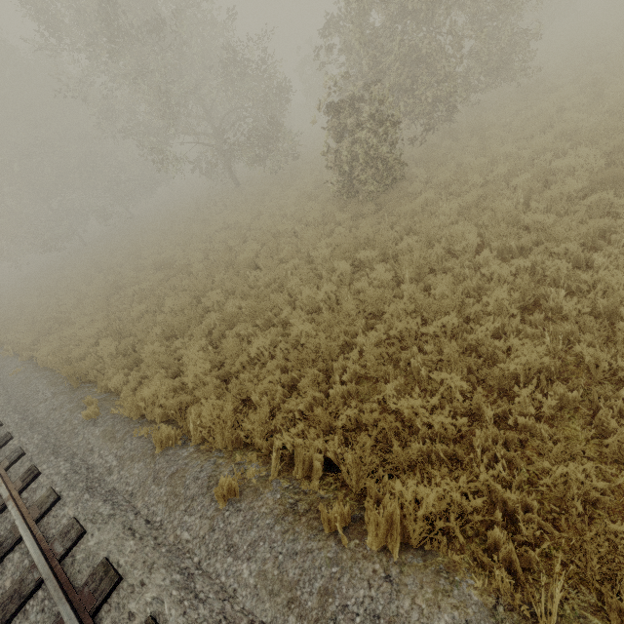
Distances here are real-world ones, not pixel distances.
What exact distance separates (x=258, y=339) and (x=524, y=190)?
7544 mm

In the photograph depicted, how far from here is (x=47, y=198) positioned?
29875mm

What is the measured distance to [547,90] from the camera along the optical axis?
42.3 ft

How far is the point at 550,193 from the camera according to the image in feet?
22.5

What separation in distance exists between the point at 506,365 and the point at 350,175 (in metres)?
10.0

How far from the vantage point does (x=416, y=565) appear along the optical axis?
10.1 feet

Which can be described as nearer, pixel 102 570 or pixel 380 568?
pixel 380 568

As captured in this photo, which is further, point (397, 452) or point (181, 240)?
point (181, 240)

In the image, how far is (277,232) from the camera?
1264 centimetres

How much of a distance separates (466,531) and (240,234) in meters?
13.0

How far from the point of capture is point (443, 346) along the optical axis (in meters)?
5.03

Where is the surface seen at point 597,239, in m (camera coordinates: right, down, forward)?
(5.26, -1.34, 5.76)

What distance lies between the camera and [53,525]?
4.93 meters

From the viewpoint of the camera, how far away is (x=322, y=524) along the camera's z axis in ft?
12.0

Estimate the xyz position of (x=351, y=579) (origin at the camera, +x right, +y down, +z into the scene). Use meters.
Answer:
(0.39, 2.66, 3.10)

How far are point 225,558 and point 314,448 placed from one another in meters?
1.68

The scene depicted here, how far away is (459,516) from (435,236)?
6244 millimetres

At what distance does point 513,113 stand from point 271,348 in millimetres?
14442

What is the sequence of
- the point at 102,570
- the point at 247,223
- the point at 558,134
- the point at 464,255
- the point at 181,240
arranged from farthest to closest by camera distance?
1. the point at 181,240
2. the point at 247,223
3. the point at 558,134
4. the point at 464,255
5. the point at 102,570

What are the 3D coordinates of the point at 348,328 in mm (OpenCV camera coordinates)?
(733, 323, 6258)

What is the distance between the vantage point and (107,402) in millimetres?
7688

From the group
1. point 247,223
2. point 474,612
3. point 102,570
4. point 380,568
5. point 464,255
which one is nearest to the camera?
point 474,612

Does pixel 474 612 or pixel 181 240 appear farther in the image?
pixel 181 240
